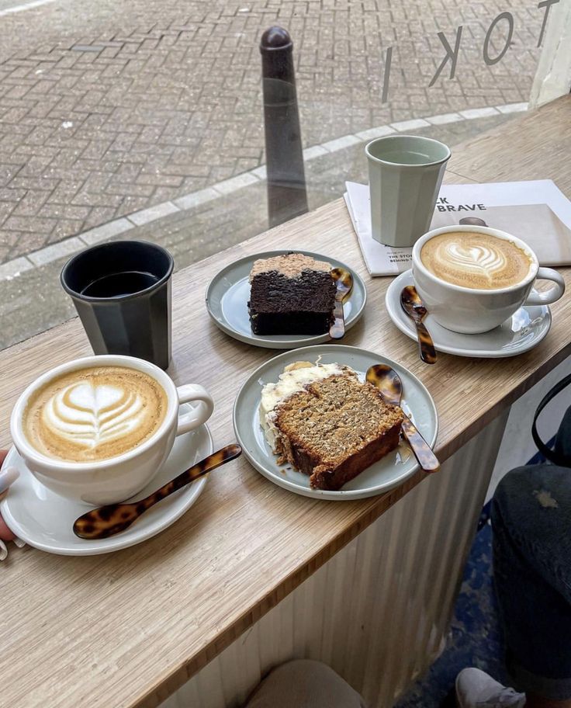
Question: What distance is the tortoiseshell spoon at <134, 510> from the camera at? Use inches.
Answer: approximately 25.5in

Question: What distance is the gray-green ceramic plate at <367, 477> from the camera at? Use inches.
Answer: approximately 26.7in

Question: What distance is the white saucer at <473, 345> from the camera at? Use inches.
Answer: approximately 30.8in

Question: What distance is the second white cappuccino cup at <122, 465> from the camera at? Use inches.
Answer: approximately 24.2in

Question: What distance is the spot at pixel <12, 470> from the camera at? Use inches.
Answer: approximately 25.9in

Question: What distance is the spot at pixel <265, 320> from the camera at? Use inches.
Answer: approximately 30.6in

